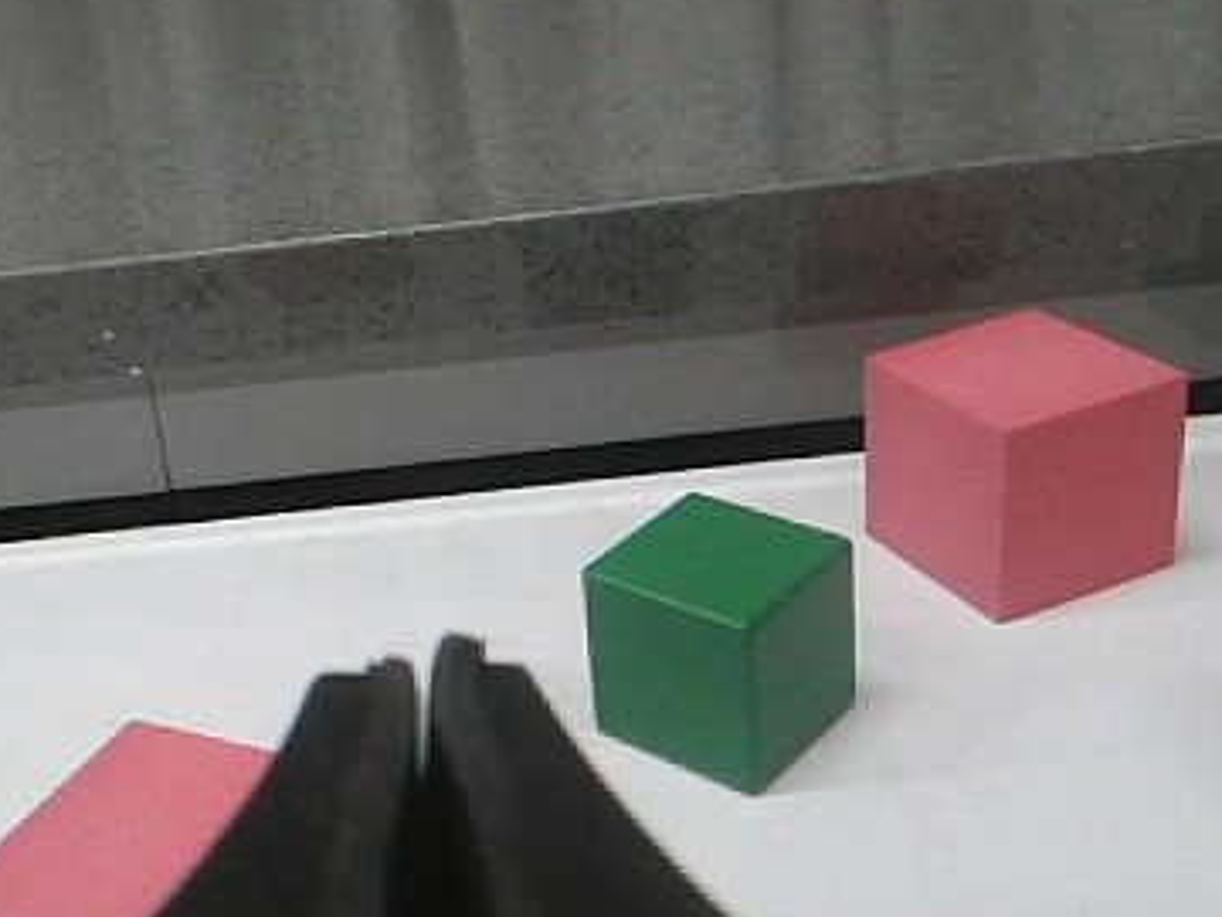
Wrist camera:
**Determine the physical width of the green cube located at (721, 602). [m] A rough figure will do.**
About 0.07 metres.

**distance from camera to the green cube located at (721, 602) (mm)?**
About 394 millimetres.

